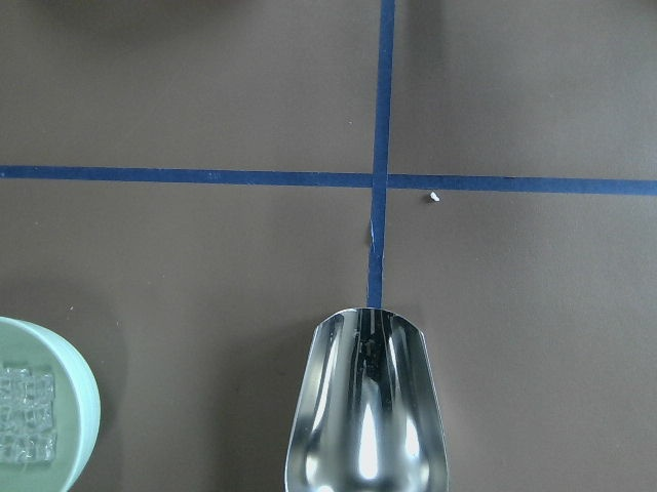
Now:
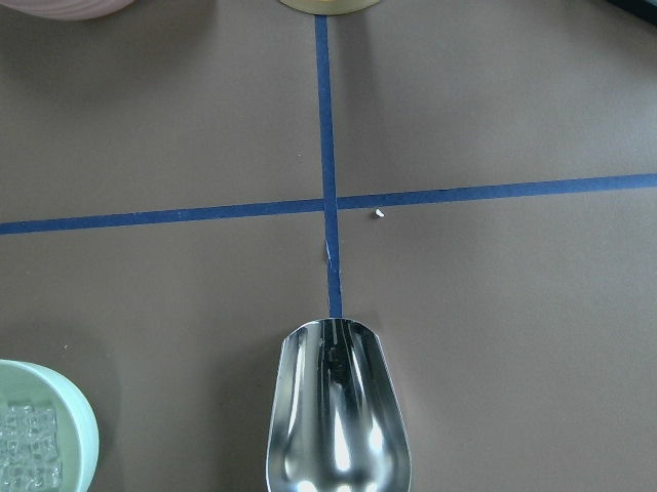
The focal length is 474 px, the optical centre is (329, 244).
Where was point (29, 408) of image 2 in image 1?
[26, 371]
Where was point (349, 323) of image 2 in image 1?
[391, 316]
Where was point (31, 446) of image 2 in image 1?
[25, 413]
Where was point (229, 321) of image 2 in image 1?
[255, 299]
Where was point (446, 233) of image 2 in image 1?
[507, 226]
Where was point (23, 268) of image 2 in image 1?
[31, 217]
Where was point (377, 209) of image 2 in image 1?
[432, 192]
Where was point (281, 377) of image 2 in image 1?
[310, 367]
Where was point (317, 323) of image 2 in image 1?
[354, 311]
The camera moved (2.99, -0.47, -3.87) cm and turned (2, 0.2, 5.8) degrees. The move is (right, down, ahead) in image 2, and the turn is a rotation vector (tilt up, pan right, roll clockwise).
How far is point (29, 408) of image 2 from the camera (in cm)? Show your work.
In image 1: (26, 371)
Lens distortion: small
Without the rotation = (26, 371) rotated by (-2, -0.2, -5.8) degrees = (36, 420)
Shift in y = 420 - 408 = 12 px
Pixels from centre = 420 - 244 = 176 px
Depth = (focal length * move down - pixels from centre * move ahead) / shift = (474 * (-0.47) - 176 * (-3.87)) / 12 = (-222.78 - (-681.12)) / 12 = 458.34 / 12 = 38.2 cm
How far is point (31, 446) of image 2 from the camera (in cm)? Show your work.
In image 1: (25, 413)
Lens distortion: small
Without the rotation = (25, 413) rotated by (-2, -0.2, -5.8) degrees = (38, 463)
Shift in y = 463 - 446 = 17 px
Pixels from centre = 463 - 244 = 219 px
Depth = (focal length * move down - pixels from centre * move ahead) / shift = (474 * (-0.47) - 219 * (-3.87)) / 17 = (-222.78 - (-847.53)) / 17 = 624.75 / 17 = 36.8 cm
